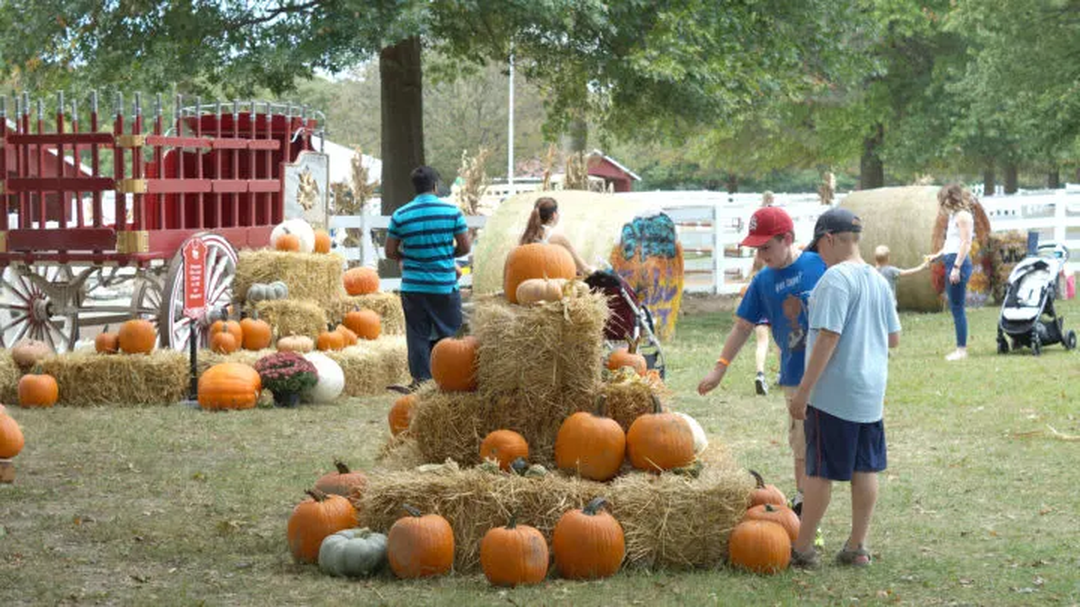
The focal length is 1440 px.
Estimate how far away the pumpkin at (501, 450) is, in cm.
688.7
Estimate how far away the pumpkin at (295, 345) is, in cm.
1303.9
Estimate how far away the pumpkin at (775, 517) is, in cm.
655.9
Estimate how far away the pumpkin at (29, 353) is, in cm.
1236.3
